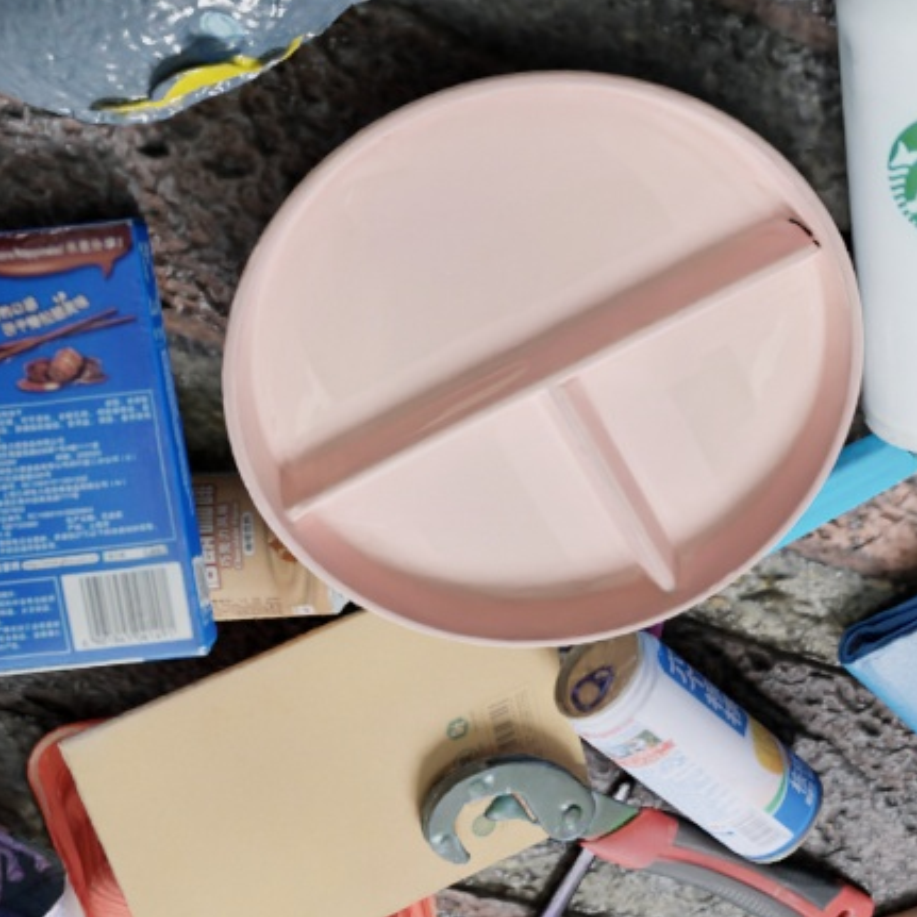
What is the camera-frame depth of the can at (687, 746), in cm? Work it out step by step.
Edges: (571, 649), (802, 841)
Physical size across the line of sight ≈ 13.3 cm
Apparent size = sqrt((802 - 571)^2 + (841 - 649)^2) = 300 px
Focal length ≈ 1950 px
Depth = focal length * physical size / apparent size = 1950 * 13.3 / 300 = 86.5 cm
